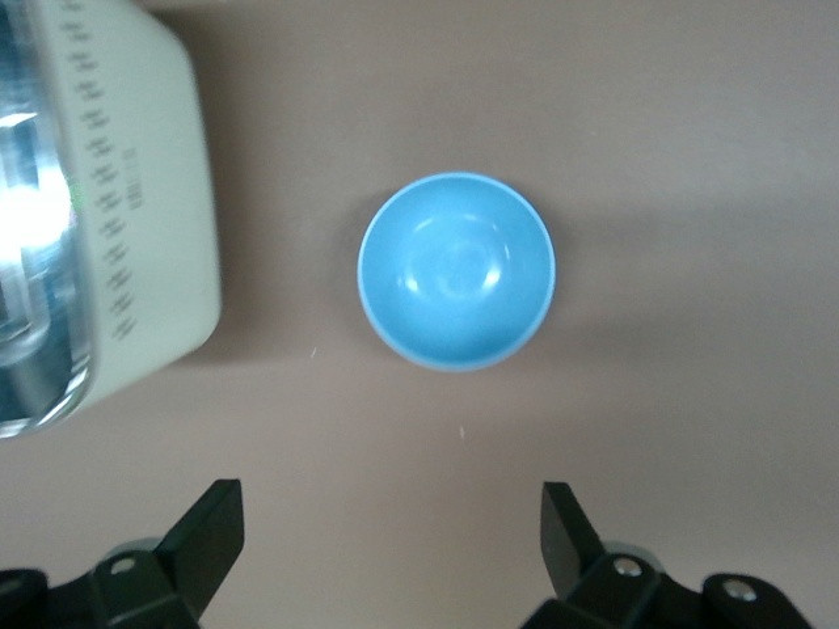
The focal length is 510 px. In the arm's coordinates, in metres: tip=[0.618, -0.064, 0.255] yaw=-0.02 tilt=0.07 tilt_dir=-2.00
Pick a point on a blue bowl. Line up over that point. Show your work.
Blue bowl: pixel (455, 258)
Spot straight below the gripper: (416, 365)
Gap right in the image: about 0.029 m
Gap up in the image: about 0.075 m
Image right, in the arm's axes = (cos(yaw), sin(yaw)) = (cos(-0.02), sin(-0.02)) = (1.000, -0.020)
Image up, in the arm's axes = (-sin(yaw), cos(yaw)) = (0.020, 1.000)
Move = gap right * image right + gap up * image up = 0.029 * (1.000, -0.020) + 0.075 * (0.020, 1.000) = (0.031, 0.074) m
Goal = tip + move = (0.618, -0.064) + (0.031, 0.074) = (0.649, 0.010) m
Distance to move = sqrt(0.031^2 + 0.074^2) = 0.080 m
Lined up to begin with (within 0.02 m)? 0.080 >= 0.02, so no
